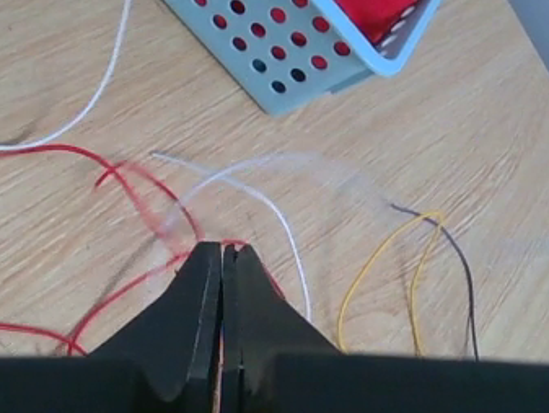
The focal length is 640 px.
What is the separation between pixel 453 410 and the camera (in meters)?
0.033

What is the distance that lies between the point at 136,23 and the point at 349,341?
195 millimetres

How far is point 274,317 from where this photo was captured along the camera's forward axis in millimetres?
97

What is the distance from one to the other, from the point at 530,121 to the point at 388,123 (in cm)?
18.5

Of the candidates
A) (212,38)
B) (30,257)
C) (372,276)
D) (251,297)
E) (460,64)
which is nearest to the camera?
(251,297)

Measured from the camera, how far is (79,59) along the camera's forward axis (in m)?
0.280

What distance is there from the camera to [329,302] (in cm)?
33.8

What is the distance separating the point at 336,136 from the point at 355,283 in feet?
0.285

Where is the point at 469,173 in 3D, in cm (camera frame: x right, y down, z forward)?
(13.6, -2.3, 45.9)

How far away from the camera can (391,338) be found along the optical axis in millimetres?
360

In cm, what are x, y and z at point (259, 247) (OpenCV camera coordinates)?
(-0.8, 2.0, 31.8)

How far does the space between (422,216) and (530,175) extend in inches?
5.94

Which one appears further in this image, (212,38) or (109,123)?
(212,38)

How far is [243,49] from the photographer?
31.8 centimetres

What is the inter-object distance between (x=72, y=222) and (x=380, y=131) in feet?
0.716

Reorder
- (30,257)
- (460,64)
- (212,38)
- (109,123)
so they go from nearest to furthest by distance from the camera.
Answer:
1. (30,257)
2. (109,123)
3. (212,38)
4. (460,64)

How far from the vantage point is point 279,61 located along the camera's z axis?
31.2 centimetres

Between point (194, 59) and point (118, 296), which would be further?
point (194, 59)

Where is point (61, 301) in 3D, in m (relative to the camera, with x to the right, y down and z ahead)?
(-0.084, 0.037, 0.245)

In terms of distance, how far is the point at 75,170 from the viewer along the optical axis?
0.264m

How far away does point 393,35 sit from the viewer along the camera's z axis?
311 millimetres

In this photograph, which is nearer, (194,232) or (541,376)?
(541,376)
